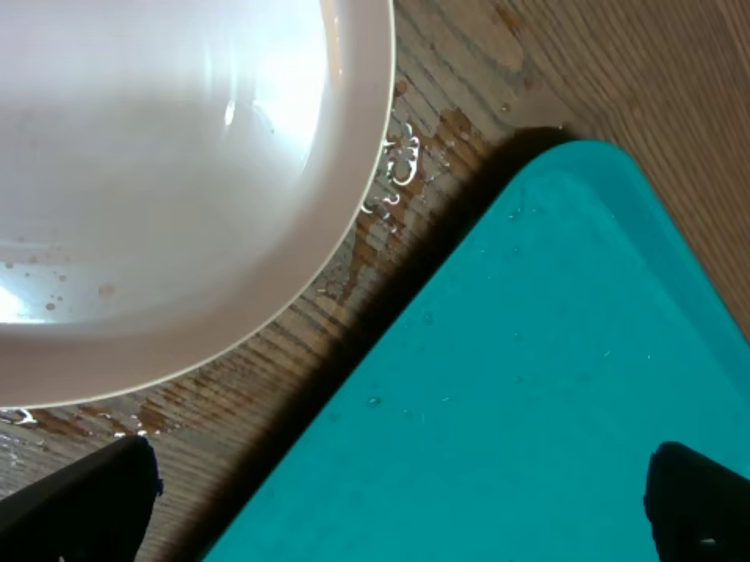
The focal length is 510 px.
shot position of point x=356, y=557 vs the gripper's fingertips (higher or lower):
Lower
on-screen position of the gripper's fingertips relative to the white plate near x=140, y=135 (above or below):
Below
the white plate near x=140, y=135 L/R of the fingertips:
Left
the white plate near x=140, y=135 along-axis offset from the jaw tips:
3 in
